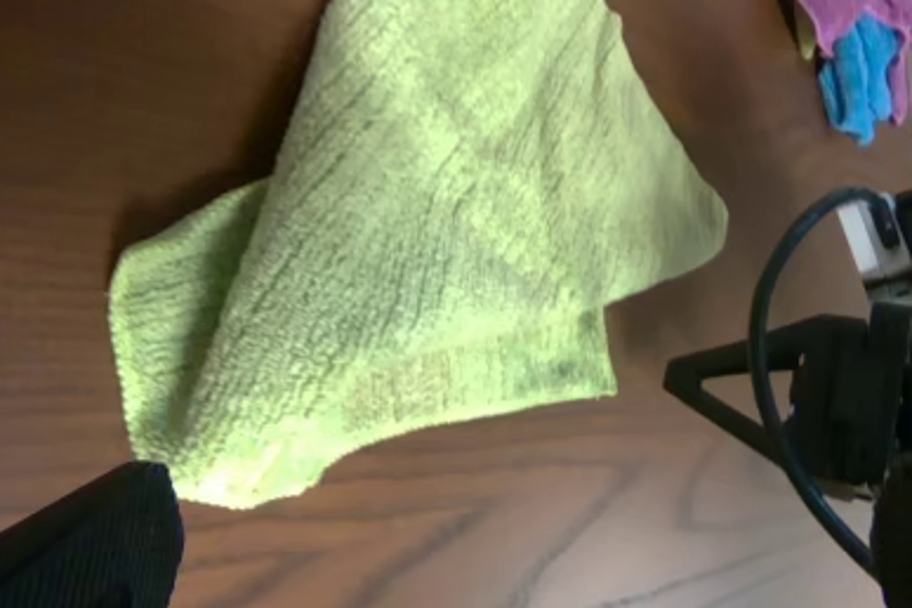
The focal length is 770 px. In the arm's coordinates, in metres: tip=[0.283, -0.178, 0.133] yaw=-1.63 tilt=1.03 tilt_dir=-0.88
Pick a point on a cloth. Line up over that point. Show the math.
Cloth: pixel (361, 305)
Going straight down, the gripper lands at: (51, 420)
Offset right in the image ≈ 0.068 m
Offset up in the image ≈ 0.031 m
Image right, in the arm's axes = (cos(yaw), sin(yaw)) = (cos(-1.63), sin(-1.63)) = (-0.059, -0.998)
Image up, in the arm's axes = (-sin(yaw), cos(yaw)) = (0.998, -0.059)
Move = offset right × image right + offset up × image up = 0.068 × (-0.059, -0.998) + 0.031 × (0.998, -0.059) = (0.027, -0.070) m
Goal = tip + move = (0.283, -0.178) + (0.027, -0.070) = (0.310, -0.248) m
Distance to move = √(0.027² + (-0.070)²) = 0.075 m
Lined up to begin with (within 0.02 m)? 0.075 ≥ 0.02, so no
